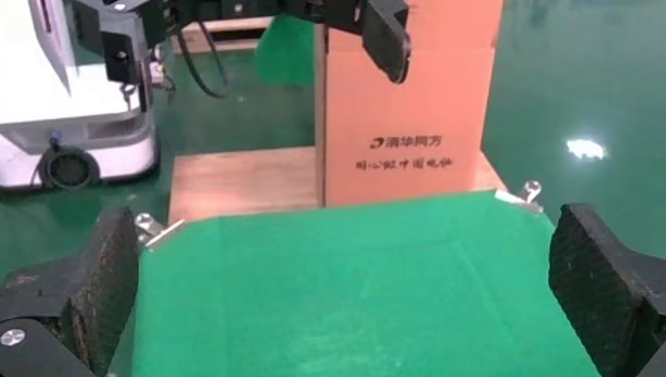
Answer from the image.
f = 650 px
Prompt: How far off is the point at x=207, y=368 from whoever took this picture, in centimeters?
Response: 71.4 cm

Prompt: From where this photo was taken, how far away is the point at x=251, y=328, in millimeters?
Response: 766 mm

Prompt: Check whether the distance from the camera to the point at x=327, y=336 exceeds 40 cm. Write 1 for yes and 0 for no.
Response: 1

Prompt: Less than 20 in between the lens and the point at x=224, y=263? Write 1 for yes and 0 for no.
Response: 0

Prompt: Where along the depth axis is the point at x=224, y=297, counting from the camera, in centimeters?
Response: 80.6 cm

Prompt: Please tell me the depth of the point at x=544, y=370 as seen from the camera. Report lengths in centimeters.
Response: 71.9 cm

